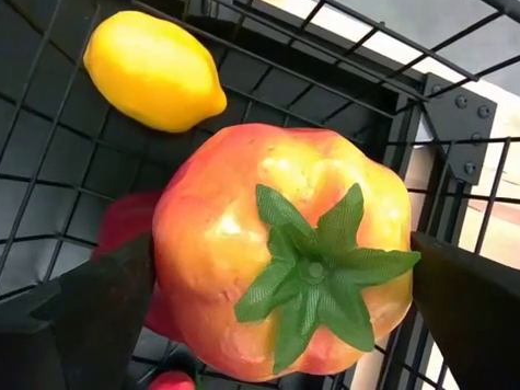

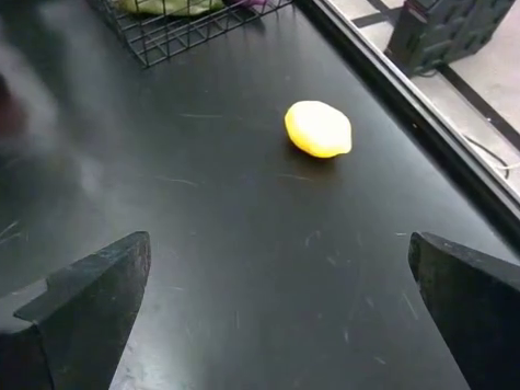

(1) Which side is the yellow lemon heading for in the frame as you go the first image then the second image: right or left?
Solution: Right
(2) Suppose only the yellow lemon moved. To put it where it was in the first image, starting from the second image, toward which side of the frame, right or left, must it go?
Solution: Left
